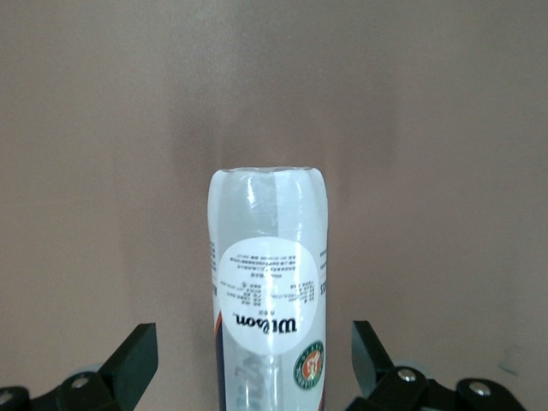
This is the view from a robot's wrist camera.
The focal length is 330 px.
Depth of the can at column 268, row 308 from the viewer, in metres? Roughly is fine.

Looks like 0.15 metres.

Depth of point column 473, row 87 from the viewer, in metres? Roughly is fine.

Looks like 0.24 metres.

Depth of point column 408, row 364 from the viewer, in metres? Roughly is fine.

Looks like 0.27 metres.

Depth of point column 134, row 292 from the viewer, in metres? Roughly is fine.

Looks like 0.25 metres.

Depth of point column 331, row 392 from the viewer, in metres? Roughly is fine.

Looks like 0.27 metres.

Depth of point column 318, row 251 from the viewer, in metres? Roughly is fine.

Looks like 0.16 metres.

